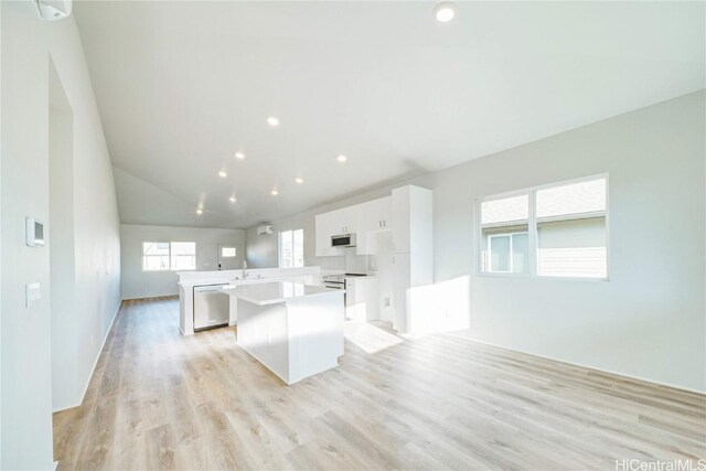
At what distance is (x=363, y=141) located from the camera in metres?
4.21

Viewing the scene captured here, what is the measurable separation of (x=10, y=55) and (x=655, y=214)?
4646 mm

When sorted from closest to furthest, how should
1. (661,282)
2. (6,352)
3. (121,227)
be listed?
(6,352)
(661,282)
(121,227)

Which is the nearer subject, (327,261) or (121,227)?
(327,261)

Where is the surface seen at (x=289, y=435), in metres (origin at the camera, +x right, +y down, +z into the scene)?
(-0.45, 1.41, 2.05)

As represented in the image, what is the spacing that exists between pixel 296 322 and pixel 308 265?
510cm

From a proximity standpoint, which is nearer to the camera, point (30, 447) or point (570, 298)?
point (30, 447)

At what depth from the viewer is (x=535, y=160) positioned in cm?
358

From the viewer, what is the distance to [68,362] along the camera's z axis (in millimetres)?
2422

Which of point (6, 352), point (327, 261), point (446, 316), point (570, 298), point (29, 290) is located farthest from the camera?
point (327, 261)

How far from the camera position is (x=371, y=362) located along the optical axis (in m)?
3.36

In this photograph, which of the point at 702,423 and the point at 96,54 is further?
the point at 96,54

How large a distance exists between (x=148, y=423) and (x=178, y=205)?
26.5 ft

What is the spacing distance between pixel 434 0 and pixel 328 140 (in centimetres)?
248

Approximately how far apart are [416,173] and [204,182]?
16.5ft

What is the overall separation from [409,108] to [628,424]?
340cm

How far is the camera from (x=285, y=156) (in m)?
5.02

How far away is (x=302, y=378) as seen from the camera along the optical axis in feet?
9.56

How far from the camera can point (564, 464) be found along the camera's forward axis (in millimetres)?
1753

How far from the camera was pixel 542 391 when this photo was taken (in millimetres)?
2654

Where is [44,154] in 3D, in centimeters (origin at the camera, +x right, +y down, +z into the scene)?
(-168, -44, 158)

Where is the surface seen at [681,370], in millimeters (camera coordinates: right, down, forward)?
(2963, 1215, 2611)

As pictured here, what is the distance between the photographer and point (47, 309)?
1.60 metres
